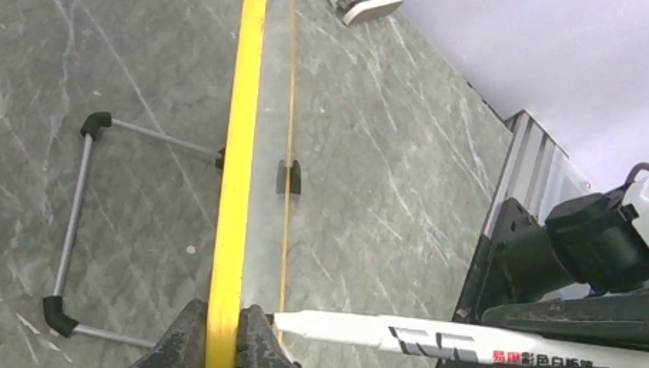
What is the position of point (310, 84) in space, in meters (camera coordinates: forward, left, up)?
(0.598, 0.015, 0.093)

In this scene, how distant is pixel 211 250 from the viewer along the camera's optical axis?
430mm

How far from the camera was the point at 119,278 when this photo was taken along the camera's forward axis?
14.71 inches

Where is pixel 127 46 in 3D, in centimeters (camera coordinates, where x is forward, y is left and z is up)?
(47.2, 15.3, 10.6)

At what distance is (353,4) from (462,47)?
0.720 ft

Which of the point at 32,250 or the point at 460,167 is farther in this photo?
the point at 460,167

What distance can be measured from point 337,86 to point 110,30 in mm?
238

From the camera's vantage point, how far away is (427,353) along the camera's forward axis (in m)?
0.167

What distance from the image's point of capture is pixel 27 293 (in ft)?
1.088

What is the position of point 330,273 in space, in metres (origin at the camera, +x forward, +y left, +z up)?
(0.496, -0.004, -0.072)

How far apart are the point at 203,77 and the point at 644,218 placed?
375mm

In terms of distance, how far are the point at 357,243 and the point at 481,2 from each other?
0.421 meters

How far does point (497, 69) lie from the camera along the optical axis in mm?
852

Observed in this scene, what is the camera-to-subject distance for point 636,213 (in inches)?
20.91

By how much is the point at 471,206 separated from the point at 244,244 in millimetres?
573

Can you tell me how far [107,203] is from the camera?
39.4 centimetres

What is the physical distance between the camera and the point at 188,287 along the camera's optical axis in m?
0.404

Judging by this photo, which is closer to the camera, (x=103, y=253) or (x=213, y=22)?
(x=103, y=253)

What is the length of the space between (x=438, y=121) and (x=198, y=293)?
1.317 feet

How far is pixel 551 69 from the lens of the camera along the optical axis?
2.714ft

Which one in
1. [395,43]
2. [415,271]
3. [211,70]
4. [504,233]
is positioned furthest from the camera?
[395,43]

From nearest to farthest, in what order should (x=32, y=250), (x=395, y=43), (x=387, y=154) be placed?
(x=32, y=250) < (x=387, y=154) < (x=395, y=43)
